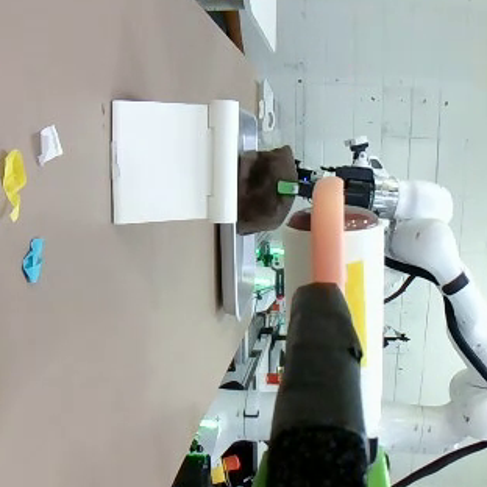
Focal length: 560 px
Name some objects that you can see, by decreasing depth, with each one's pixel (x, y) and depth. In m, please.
1. metal tray: [230, 278], 0.912 m
2. white crumpled paper: [50, 144], 0.329 m
3. blue crumpled wrapper: [31, 266], 0.319 m
4. yellow crumpled wrapper: [13, 174], 0.288 m

